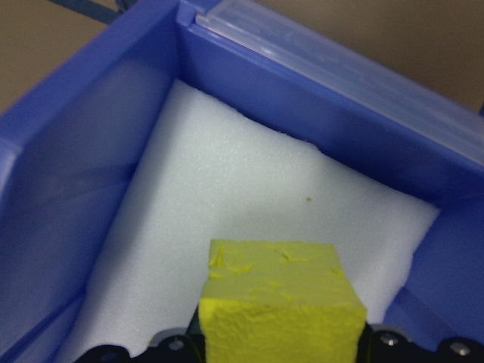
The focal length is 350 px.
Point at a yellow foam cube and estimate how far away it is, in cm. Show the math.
Position in the image: (280, 302)
Edges: (200, 301), (359, 301)
Size in the image = 359 − 200 = 159 px
Physical size ≈ 5.2 cm
Distance from the camera = focal length × physical size / size in the image = 350 × 5.2 / 159 = 11.4 cm
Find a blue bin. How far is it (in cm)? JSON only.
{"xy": [74, 136], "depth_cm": 13.1}
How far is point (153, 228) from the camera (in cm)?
21.2
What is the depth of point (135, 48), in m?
0.14
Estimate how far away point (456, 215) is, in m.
0.19
